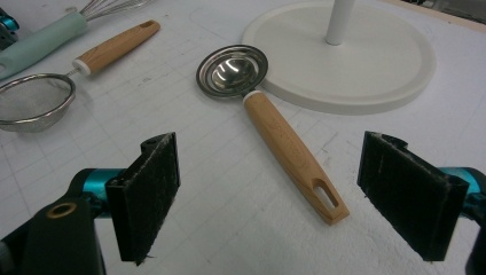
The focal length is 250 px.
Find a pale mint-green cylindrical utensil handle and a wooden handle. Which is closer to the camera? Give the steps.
Pale mint-green cylindrical utensil handle: pixel (28, 50), depth ≈ 27.6 cm
Wooden handle: pixel (289, 149), depth ≈ 18.3 cm
Comparison: 18.3 < 27.6
Answer: wooden handle
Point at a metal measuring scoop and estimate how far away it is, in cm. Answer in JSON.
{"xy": [232, 70], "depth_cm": 25.2}
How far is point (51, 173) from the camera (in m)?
0.195
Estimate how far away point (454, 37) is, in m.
0.299
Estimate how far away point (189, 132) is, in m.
0.217
